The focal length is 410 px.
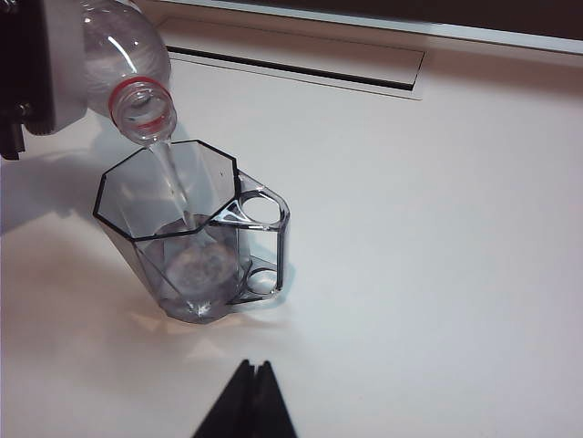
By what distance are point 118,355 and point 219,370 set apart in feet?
0.223

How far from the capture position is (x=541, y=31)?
497 mm

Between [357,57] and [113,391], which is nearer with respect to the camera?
[113,391]

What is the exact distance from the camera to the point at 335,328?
28.0 cm

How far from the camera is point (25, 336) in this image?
0.284m

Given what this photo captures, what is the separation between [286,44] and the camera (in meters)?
0.547

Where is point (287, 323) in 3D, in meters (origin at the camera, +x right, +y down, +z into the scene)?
(-0.006, 0.072, 0.283)

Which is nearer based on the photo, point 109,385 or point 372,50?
point 109,385

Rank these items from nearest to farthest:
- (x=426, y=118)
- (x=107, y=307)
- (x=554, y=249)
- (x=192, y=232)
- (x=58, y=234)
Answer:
(x=192, y=232) → (x=107, y=307) → (x=554, y=249) → (x=58, y=234) → (x=426, y=118)

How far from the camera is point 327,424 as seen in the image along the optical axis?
0.241m

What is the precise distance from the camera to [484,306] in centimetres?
28.8

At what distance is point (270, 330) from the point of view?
281mm

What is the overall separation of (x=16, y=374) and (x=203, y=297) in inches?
5.15

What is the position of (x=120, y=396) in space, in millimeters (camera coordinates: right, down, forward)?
(-108, 110, 255)

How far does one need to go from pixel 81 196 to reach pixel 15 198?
0.197 feet

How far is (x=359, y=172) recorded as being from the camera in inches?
15.02

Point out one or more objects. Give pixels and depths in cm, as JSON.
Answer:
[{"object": "mug", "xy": [183, 247], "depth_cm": 21.7}]

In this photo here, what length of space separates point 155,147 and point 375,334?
7.23 inches
